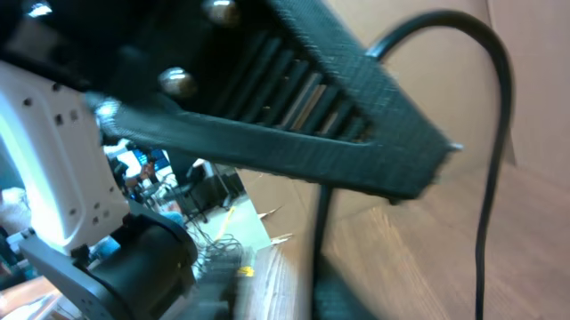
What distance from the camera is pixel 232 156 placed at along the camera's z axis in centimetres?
7.6

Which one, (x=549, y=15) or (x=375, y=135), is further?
(x=549, y=15)

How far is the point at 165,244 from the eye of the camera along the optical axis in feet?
0.921

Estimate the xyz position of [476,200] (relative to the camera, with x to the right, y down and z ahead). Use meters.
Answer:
(0.502, 0.110, 0.744)

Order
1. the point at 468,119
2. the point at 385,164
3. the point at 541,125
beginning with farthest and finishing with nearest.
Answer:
the point at 468,119 → the point at 541,125 → the point at 385,164

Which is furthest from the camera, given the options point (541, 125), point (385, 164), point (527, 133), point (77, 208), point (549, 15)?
point (527, 133)

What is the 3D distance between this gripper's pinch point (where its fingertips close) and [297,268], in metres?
0.750

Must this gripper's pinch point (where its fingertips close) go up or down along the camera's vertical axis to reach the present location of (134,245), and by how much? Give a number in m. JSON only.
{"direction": "down", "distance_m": 0.048}

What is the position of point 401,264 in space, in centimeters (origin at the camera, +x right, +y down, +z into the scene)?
(26.9, 24.1, 65.1)

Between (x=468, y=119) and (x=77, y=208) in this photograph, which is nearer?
(x=77, y=208)

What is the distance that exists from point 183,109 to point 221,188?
11.804 ft

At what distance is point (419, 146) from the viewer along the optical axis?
67 millimetres

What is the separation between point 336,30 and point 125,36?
0.059 meters

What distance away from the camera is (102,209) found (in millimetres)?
257

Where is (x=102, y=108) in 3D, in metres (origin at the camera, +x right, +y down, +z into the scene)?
(-0.051, -0.014, 0.082)

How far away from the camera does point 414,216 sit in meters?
0.788

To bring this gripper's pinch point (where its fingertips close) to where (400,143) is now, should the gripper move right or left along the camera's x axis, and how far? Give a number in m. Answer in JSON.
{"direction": "right", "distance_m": 0.028}

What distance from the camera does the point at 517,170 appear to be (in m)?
0.775

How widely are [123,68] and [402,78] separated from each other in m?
0.833

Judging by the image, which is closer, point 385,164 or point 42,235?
point 385,164

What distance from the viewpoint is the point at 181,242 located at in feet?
0.953

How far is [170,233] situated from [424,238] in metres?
0.622

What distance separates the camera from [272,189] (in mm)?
916

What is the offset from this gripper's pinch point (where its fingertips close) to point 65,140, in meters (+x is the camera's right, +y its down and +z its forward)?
(-0.160, -0.048, 0.116)

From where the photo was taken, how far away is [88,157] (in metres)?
0.231

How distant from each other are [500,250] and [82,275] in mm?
700
